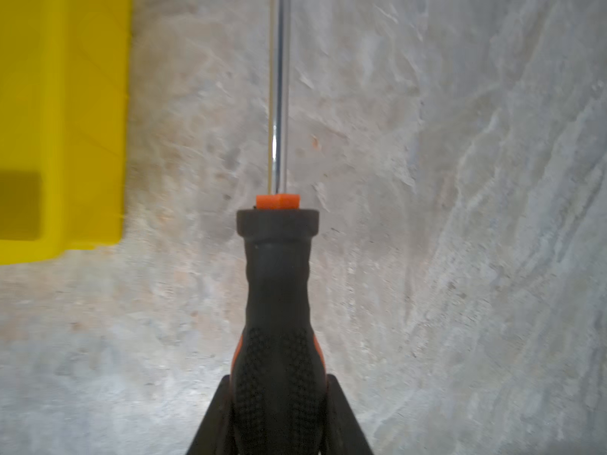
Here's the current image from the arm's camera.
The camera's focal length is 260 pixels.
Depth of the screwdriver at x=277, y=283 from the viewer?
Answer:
0.077 metres
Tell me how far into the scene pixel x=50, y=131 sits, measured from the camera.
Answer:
0.127 metres
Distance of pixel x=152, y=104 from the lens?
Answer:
0.210 metres
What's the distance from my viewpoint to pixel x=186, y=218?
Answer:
0.206 metres
